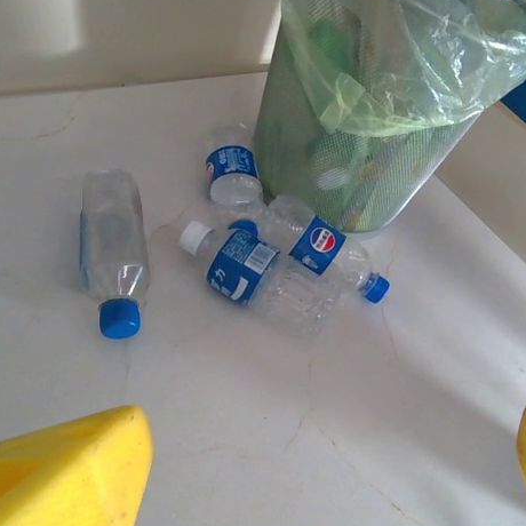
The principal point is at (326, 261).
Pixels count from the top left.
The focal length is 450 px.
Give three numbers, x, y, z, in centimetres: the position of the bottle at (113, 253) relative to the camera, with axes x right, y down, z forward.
(-18.1, -0.7, 38.0)
